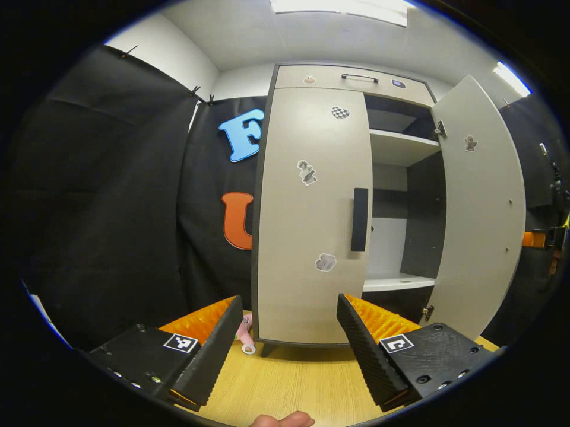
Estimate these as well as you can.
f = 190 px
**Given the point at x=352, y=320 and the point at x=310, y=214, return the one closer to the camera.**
point at x=352, y=320

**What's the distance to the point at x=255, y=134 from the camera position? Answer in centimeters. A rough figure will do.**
91

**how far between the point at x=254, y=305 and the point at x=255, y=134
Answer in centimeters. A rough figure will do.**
89

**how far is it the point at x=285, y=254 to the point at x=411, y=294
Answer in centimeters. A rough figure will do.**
50

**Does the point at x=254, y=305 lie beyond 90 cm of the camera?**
no

